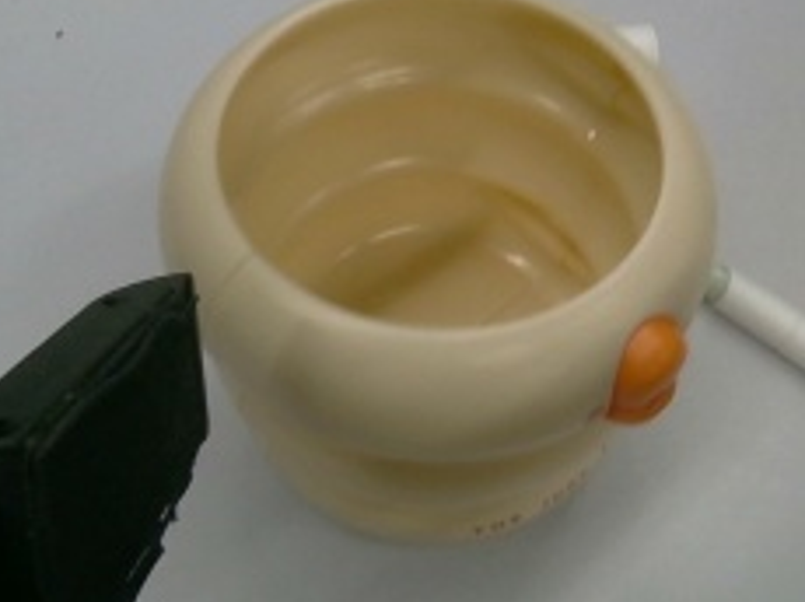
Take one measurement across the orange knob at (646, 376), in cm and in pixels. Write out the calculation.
Actual size ≈ 1.8 cm
Endpoints: (633, 420), (664, 316)
Size in the image = √((664 − 633)² + (420 − 316)²) = 109 px
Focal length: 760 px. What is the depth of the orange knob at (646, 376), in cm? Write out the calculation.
Distance from the camera = focal length × actual size ÷ size in the image = 760 × 1.8 ÷ 109 = 12.6 cm
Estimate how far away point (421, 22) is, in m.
0.158
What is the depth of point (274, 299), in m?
0.118
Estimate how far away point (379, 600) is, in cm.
18.6
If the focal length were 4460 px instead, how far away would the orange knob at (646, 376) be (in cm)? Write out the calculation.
Distance from the camera = focal length × actual size ÷ size in the image = 4460 × 1.8 ÷ 109 = 73.7 cm
